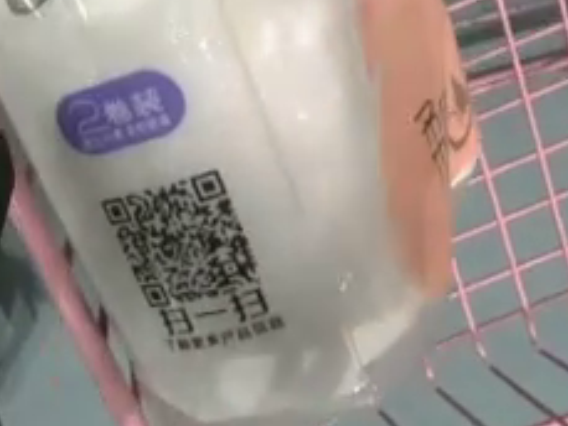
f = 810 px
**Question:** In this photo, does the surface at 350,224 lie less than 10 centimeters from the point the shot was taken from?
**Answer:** No

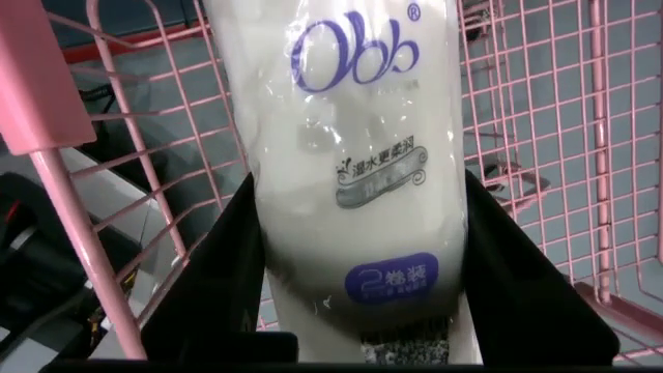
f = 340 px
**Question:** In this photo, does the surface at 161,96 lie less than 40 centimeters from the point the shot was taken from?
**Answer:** No

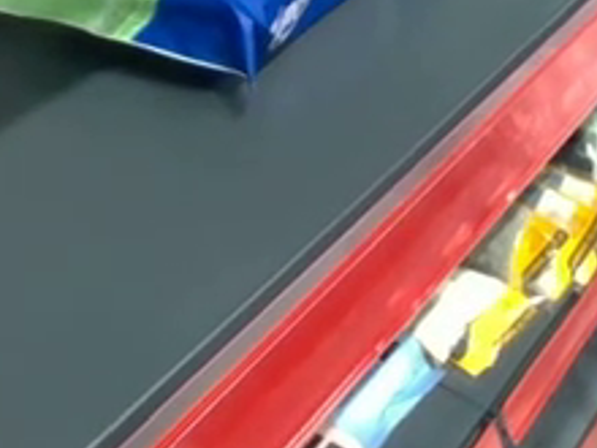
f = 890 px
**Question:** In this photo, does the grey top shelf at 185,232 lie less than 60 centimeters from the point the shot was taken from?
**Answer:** Yes

